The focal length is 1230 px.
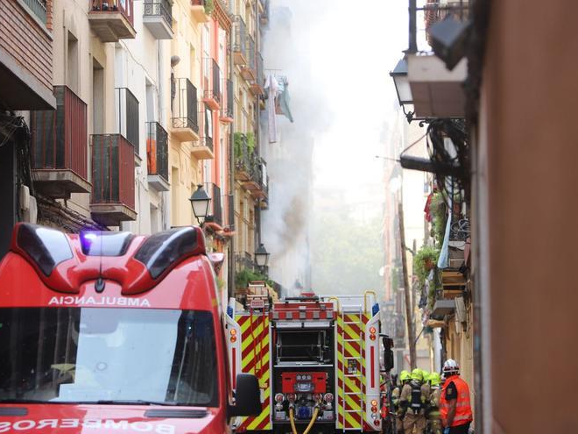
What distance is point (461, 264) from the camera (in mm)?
27345

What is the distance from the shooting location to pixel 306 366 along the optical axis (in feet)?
62.7

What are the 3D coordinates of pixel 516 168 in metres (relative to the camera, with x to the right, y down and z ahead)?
(1.33, -0.28, 7.23)

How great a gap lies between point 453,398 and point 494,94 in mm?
8797

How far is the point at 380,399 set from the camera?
18.9 metres

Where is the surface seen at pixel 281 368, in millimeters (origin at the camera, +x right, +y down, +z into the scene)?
(-117, 2375, 19252)

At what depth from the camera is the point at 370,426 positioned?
1852cm

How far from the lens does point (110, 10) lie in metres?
22.9

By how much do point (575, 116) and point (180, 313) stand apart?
192 inches

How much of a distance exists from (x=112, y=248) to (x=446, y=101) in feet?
11.5

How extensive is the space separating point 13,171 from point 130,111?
28.8 feet

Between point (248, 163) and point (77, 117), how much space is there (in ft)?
91.7

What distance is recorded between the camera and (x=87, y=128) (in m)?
21.3

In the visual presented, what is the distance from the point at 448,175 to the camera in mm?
11451

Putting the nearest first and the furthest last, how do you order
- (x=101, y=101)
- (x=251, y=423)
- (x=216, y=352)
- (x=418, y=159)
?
(x=216, y=352), (x=418, y=159), (x=251, y=423), (x=101, y=101)

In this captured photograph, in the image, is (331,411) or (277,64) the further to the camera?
(277,64)

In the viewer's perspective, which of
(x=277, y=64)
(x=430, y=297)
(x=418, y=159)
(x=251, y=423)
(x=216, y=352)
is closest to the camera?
(x=216, y=352)

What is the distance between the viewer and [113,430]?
26.6 feet

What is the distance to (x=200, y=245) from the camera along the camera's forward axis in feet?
31.9

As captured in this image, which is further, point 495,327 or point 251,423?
point 251,423

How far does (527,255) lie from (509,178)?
1073 mm

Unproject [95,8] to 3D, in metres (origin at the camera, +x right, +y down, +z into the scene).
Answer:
(-3.62, -3.91, 22.97)

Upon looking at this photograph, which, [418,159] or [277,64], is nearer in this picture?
[418,159]
